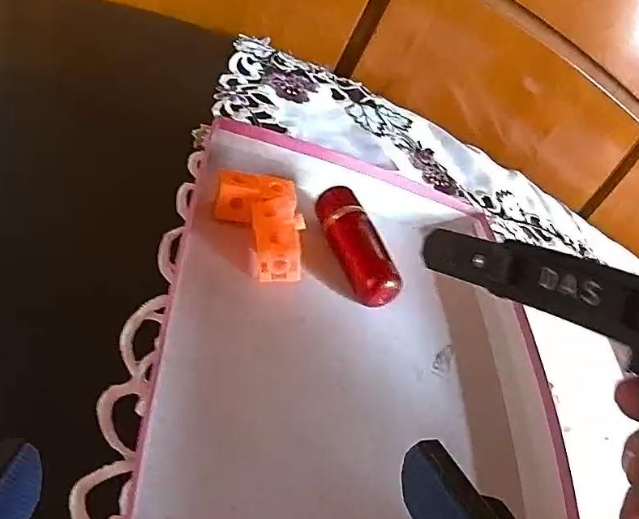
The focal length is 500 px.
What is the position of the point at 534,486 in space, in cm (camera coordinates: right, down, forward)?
(11.2, 10.6, 21.2)

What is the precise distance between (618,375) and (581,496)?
152mm

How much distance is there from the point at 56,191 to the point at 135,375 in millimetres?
111

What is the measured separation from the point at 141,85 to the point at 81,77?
4.4 cm

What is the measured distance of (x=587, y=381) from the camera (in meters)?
0.32

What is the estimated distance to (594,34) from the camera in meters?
0.46

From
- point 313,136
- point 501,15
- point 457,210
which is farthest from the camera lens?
point 501,15

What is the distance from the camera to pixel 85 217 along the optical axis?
220 mm

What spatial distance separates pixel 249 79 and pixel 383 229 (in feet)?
0.58

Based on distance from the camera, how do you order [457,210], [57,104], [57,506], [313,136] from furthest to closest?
[313,136]
[457,210]
[57,104]
[57,506]

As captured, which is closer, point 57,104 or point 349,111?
point 57,104

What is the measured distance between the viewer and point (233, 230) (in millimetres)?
250

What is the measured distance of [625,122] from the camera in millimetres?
529

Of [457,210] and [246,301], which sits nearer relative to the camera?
[246,301]

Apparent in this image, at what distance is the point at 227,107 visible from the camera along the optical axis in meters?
0.34

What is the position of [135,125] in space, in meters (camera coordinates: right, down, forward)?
(-0.111, -0.086, 0.289)

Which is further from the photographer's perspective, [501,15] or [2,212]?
[501,15]

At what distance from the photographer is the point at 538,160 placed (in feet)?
1.90

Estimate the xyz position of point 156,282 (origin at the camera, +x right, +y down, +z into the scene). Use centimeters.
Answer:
(-7.2, 1.0, 21.2)

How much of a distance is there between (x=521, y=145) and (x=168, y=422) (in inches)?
21.28

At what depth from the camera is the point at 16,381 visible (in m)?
0.15

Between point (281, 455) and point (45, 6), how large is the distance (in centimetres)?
44.4

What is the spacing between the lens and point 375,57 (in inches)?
19.90
